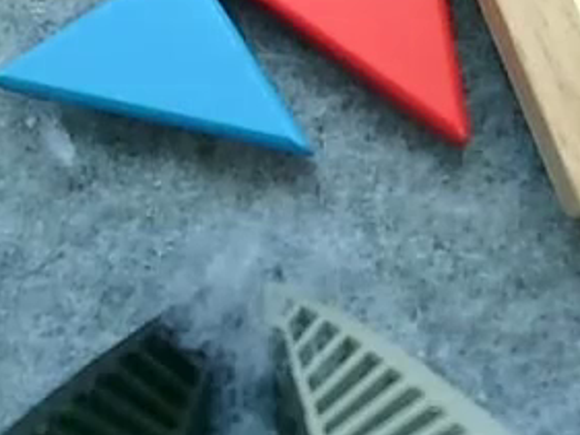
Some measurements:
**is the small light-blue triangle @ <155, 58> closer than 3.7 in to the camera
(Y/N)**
N

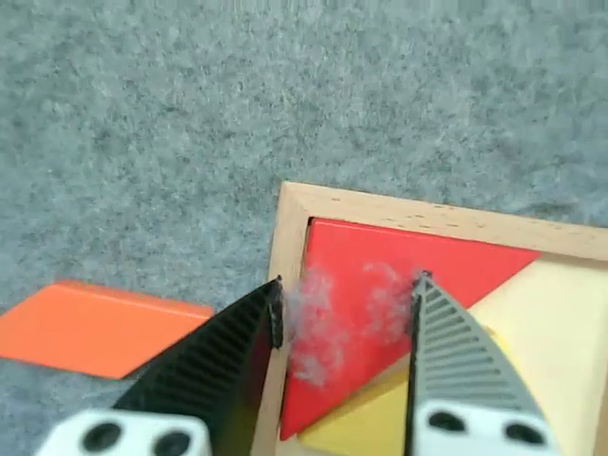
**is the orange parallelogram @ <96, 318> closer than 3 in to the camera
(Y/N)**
N

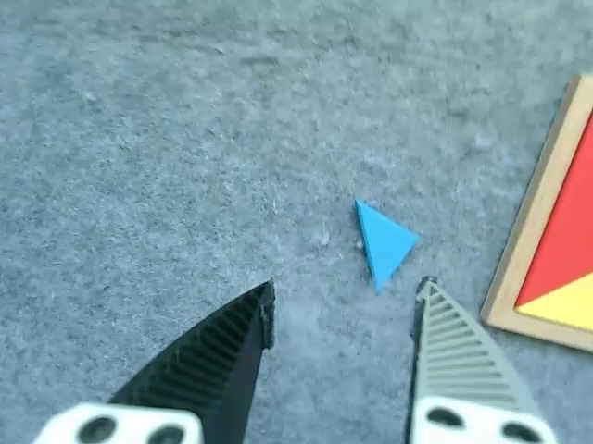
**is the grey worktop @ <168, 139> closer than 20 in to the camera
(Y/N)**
Y

